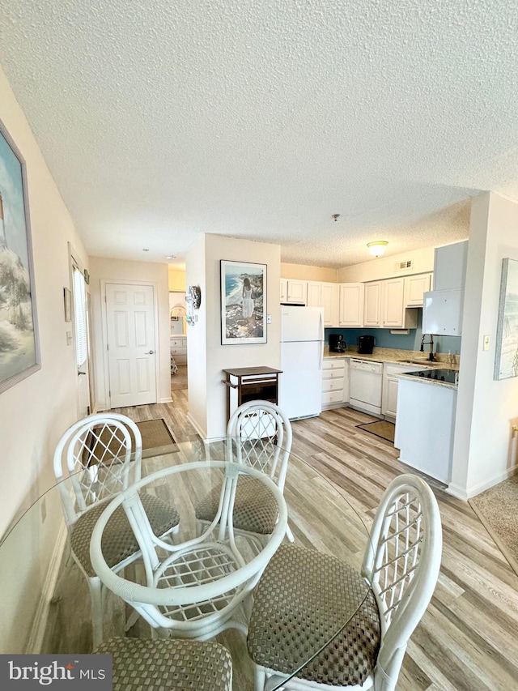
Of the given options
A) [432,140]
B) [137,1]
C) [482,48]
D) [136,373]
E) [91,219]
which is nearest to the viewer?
[137,1]

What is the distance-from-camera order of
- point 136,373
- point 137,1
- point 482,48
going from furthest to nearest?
point 136,373
point 482,48
point 137,1

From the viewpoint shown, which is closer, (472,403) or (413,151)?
(413,151)

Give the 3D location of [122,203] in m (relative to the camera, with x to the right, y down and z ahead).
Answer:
(-1.14, -1.18, 2.37)

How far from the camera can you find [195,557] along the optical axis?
4.75 ft

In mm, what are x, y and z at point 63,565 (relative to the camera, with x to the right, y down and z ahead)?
(-1036, 1163, 1504)

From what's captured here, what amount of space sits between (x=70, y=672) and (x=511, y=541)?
2.49 metres

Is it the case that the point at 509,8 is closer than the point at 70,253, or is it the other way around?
the point at 509,8

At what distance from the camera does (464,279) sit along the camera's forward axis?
2389 millimetres

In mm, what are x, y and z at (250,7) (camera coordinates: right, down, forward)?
(-26, -1031, 866)

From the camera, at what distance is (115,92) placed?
1.20m

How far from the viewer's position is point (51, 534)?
1.57 metres

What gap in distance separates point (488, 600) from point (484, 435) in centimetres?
126

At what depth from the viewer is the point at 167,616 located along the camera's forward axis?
1.09 metres

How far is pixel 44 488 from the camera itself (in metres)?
1.58

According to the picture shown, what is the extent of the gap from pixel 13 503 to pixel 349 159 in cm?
237

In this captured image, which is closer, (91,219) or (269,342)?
(91,219)

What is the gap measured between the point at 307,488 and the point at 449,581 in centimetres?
96

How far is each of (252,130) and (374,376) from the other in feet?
12.0

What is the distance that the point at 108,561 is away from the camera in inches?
47.6

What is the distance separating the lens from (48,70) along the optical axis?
1.09m

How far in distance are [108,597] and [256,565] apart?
837 mm

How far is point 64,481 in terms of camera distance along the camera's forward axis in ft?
4.86
